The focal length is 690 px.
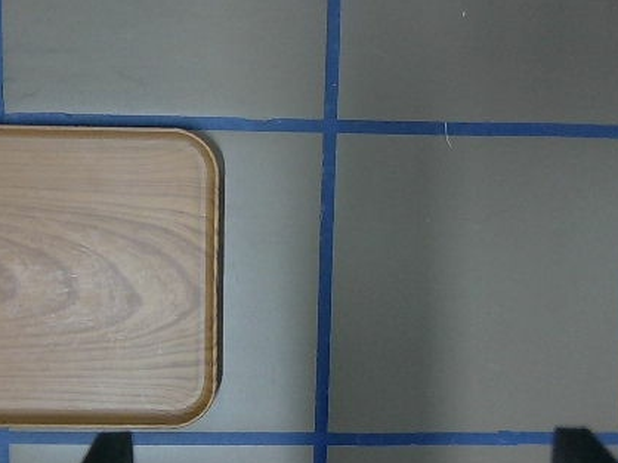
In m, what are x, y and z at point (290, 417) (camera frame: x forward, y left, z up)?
(0.536, 0.014, -0.144)

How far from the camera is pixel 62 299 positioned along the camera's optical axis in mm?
509

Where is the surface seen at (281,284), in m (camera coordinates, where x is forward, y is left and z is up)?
(0.521, 0.021, -0.040)

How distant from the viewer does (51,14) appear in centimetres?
48.2

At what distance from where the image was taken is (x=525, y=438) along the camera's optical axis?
55.2 centimetres

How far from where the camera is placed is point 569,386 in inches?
21.61

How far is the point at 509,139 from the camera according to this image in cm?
51.9

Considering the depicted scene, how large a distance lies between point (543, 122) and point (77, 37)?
350mm

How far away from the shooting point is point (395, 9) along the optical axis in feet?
1.640

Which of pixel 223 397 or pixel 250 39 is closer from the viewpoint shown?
pixel 250 39

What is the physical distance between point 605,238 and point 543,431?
0.519 feet

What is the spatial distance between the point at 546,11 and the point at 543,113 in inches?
2.96

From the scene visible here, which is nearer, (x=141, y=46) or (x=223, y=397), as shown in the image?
(x=141, y=46)

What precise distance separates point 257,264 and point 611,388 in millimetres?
294

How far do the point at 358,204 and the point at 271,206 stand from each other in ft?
0.216

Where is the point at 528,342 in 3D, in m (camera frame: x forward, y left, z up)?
(0.542, -0.170, -0.086)

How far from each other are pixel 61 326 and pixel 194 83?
20.7cm

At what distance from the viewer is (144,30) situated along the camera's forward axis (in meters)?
0.488

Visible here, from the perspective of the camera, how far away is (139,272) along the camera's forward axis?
51.0 cm

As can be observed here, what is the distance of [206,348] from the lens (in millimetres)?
522
